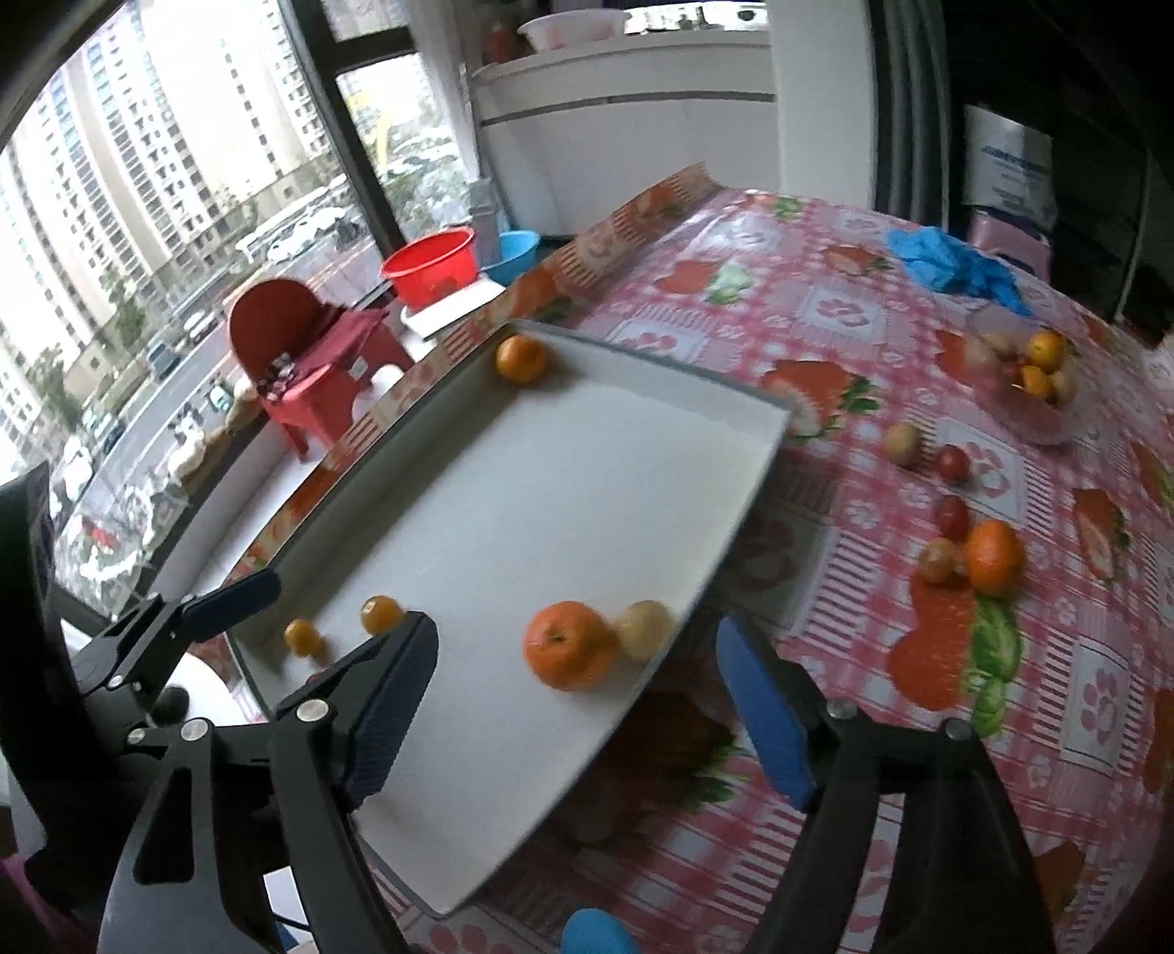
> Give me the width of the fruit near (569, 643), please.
3.7 centimeters.
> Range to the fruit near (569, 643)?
17.0 centimeters.
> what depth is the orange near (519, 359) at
29.5 centimeters.
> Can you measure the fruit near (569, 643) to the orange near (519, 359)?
20.0 centimeters.
